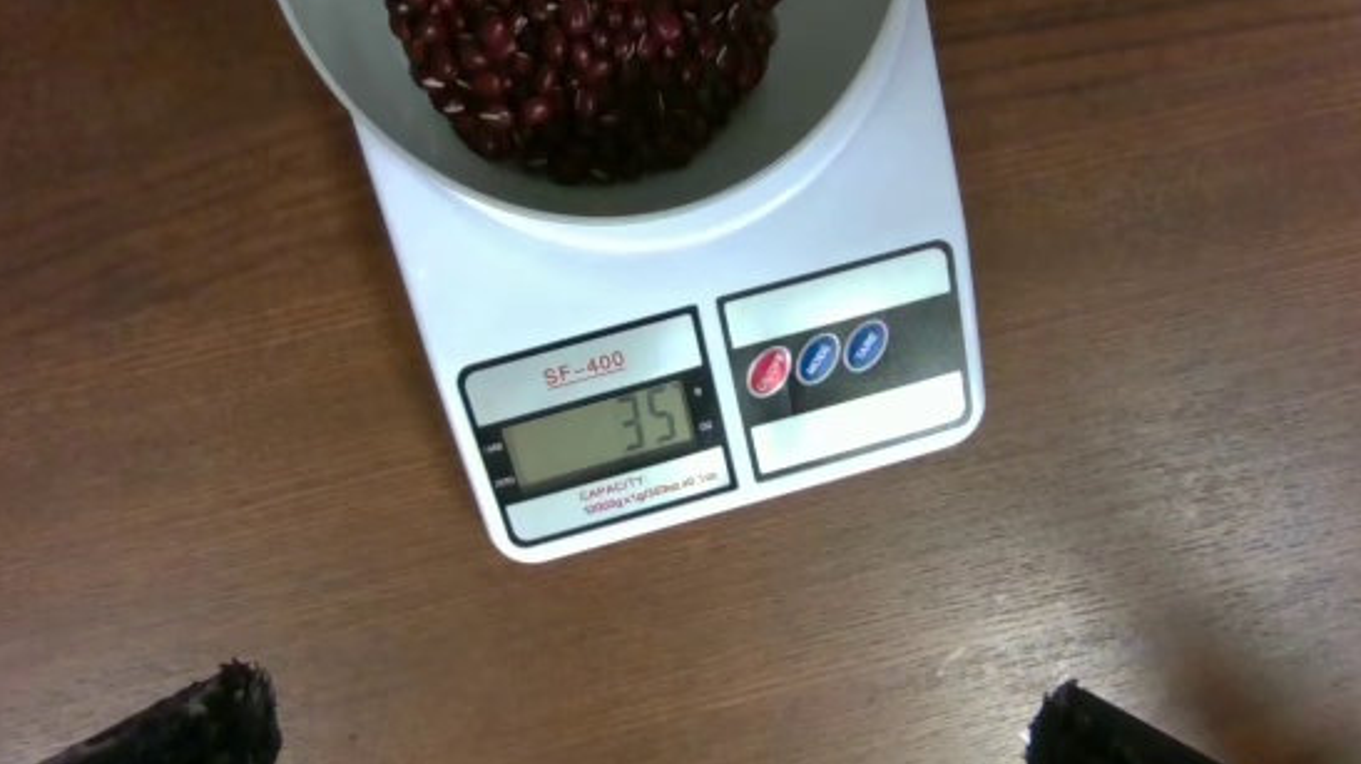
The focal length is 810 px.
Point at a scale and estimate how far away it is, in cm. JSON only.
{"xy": [707, 359], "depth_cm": 22.7}
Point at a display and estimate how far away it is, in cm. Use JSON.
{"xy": [625, 426], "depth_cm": 22.9}
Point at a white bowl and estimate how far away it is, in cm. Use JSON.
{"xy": [797, 118], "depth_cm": 16.6}
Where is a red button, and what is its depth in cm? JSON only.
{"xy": [775, 364], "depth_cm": 23.0}
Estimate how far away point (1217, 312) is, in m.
0.26
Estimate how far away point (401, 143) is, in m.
0.15
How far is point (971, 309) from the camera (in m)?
0.23
